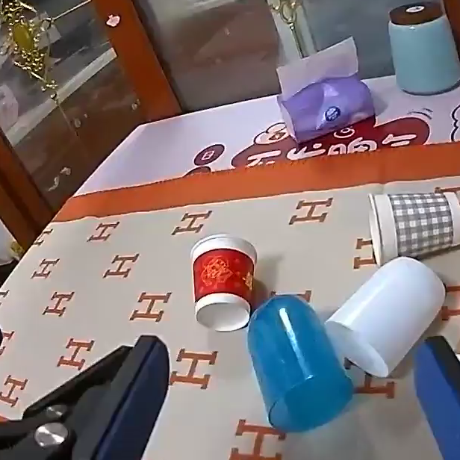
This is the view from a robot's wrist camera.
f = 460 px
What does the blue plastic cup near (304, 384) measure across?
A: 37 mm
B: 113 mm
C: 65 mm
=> C
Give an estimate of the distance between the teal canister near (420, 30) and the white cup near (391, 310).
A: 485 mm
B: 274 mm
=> A
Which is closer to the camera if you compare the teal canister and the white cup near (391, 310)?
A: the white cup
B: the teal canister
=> A
